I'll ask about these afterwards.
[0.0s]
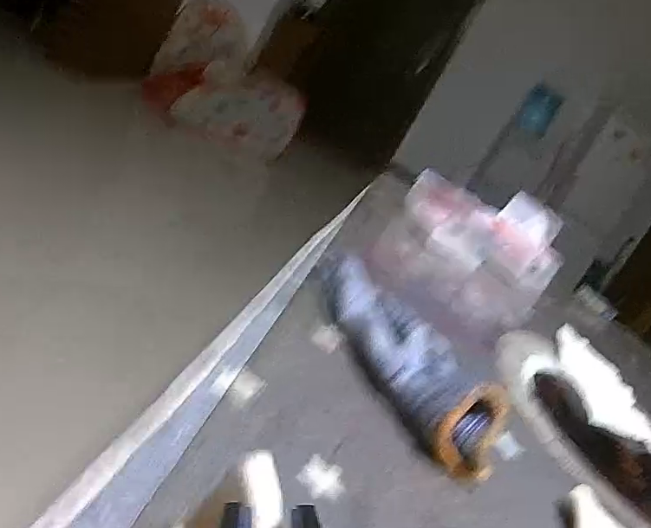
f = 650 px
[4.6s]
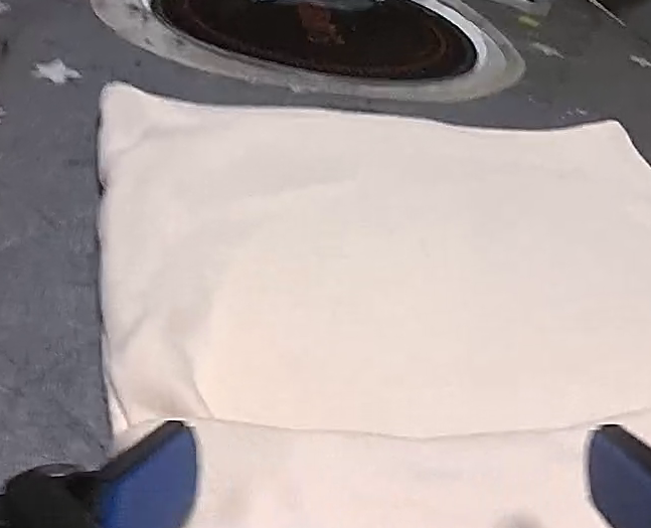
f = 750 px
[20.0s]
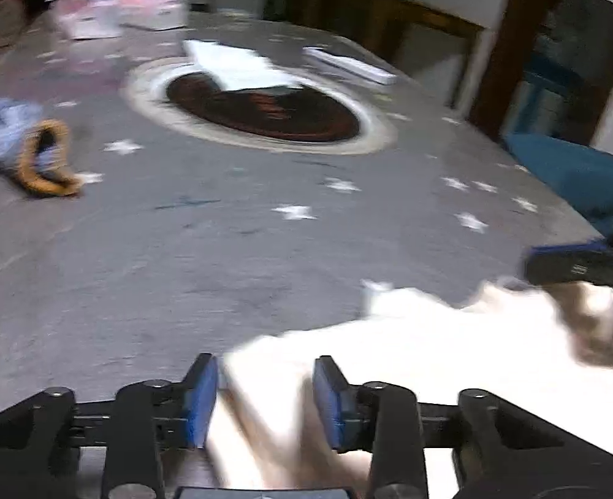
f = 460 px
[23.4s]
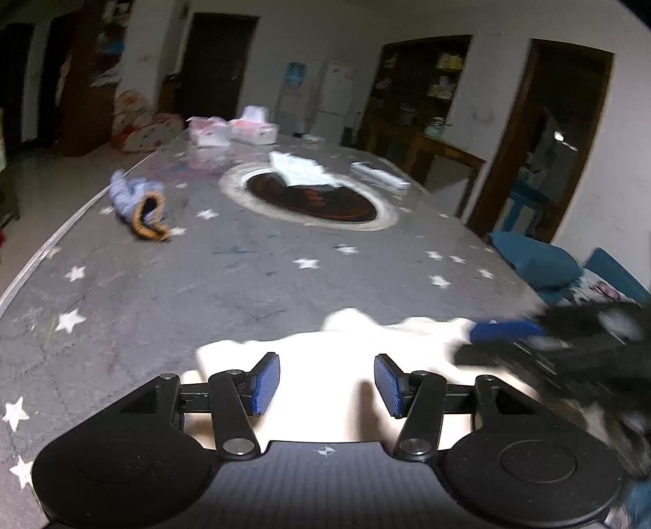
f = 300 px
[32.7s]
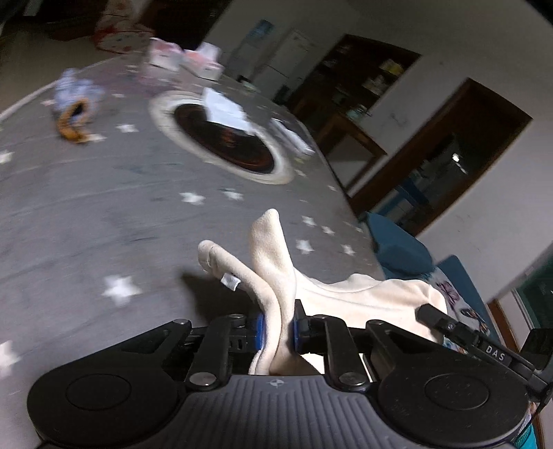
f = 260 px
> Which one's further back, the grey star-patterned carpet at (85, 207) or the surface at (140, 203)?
surface at (140, 203)
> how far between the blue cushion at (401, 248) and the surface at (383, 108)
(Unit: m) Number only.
2.12
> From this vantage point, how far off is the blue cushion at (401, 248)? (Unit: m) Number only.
1.28
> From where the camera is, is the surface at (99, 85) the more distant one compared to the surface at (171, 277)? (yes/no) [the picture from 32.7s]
yes
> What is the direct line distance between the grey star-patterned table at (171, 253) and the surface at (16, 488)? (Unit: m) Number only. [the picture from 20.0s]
0.21
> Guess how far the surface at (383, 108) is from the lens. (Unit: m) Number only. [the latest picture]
2.54
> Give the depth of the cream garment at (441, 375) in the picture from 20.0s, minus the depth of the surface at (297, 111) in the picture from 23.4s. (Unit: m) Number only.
-3.98
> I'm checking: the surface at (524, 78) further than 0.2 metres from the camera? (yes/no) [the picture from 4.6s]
yes
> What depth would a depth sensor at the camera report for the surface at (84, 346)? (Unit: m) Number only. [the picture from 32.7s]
0.12
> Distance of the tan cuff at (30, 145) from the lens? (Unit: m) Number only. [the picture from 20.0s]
0.24
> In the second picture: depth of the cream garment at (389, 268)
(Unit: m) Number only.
0.27
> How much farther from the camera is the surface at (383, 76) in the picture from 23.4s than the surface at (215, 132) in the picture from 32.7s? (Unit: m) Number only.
3.43
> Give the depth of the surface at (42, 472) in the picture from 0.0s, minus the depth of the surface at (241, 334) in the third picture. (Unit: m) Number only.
0.80
